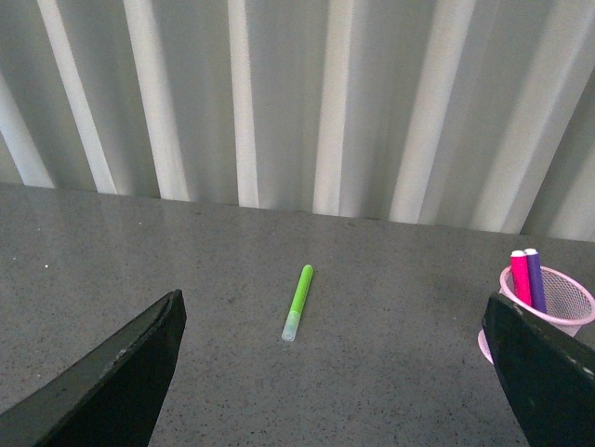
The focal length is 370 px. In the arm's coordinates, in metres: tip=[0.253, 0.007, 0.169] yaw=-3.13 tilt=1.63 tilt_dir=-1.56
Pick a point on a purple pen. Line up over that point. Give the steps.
Purple pen: pixel (537, 295)
Going straight down, the gripper lands: below the picture
Error right in the picture ≈ 0.253 m
Error up in the picture ≈ 0.235 m
Picture right, in the arm's axes = (cos(yaw), sin(yaw)) = (cos(-3.13), sin(-3.13)) = (-1.000, -0.012)
Picture up, in the arm's axes = (-sin(yaw), cos(yaw)) = (0.012, -1.000)
Move = error right * picture right + error up * picture up = 0.253 * (-1.000, -0.012) + 0.235 * (0.012, -1.000) = (-0.250, -0.238) m
New position = tip + move = (0.253, 0.007) + (-0.250, -0.238) = (0.003, -0.231) m
Length of the move = sqrt((-0.250)^2 + (-0.238)^2) = 0.345 m
Lined up already (within 0.02 m)? 0.345 >= 0.02, so no
